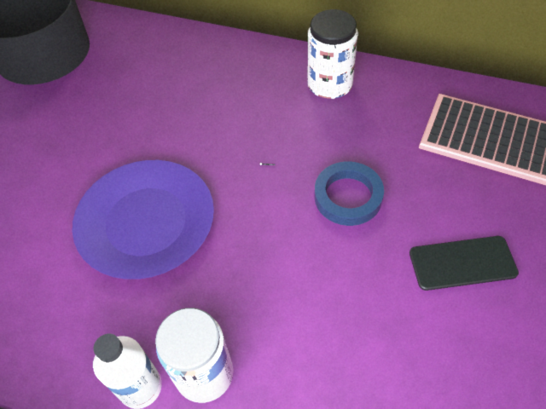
[request] I'm trying to tell which is farther from the camera, the jar at x=332, y=53 or the bottle at x=126, y=371.
[reply] the jar
[request] Out of pixel x=15, y=69 and pixel x=47, y=248, which one is the farther away?
[reply] pixel x=15, y=69
[request] How far does the bottle at x=126, y=371 sit from the jar at x=332, y=53, in cm? No need to be exact.
[reply] about 61 cm
